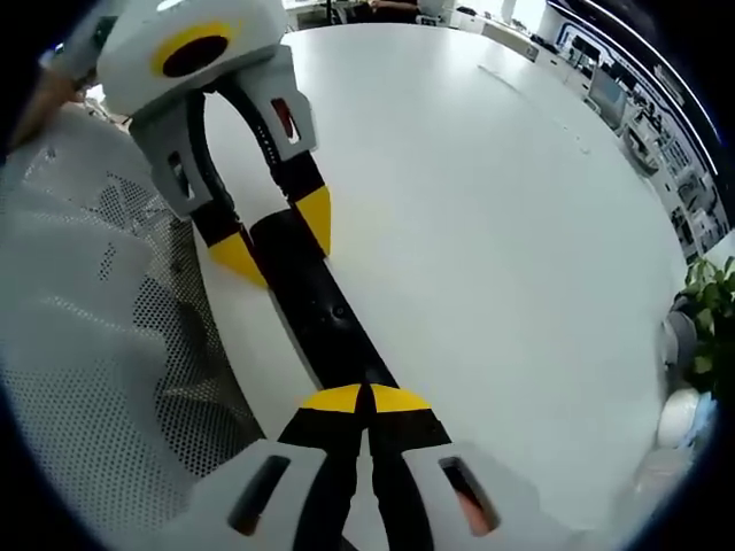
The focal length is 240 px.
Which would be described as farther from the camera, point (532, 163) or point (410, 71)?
point (410, 71)

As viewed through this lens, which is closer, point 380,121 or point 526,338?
point 526,338

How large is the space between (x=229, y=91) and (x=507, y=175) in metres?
0.25

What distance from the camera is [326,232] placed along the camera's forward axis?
0.503 ft

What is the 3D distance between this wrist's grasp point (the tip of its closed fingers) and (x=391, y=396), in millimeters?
39

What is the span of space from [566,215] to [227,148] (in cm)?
38.4

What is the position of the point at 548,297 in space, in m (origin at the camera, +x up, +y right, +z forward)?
(-0.019, 0.154, 0.160)

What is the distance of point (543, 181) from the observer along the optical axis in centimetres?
20.8

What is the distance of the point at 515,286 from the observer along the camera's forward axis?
163mm

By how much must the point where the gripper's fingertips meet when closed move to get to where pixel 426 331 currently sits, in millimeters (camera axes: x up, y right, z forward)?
(19, 28, 23)

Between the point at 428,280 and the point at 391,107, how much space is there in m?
0.22

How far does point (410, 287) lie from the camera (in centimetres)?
16.0

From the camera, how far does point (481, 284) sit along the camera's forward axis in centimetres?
16.3

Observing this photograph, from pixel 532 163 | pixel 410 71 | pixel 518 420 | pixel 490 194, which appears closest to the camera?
pixel 518 420

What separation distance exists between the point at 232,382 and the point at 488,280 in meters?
0.20

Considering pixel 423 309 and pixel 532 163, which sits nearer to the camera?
pixel 423 309

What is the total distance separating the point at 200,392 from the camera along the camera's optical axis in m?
0.13

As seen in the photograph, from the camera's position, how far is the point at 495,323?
15.3cm

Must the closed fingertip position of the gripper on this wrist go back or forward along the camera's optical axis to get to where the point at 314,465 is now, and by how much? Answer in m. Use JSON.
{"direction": "back", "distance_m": 0.079}

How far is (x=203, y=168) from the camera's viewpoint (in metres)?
0.10

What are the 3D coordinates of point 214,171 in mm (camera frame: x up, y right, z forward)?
(58, -85, 107)

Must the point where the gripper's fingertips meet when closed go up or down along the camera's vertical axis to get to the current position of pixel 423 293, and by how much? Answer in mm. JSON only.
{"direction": "up", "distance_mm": 43}

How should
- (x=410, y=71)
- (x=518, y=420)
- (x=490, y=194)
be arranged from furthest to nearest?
1. (x=410, y=71)
2. (x=490, y=194)
3. (x=518, y=420)

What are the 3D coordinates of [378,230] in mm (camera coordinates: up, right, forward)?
(33, 10, 175)

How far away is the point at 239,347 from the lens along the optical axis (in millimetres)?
141

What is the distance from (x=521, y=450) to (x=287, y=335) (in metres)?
0.20

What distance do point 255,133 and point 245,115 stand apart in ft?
0.04
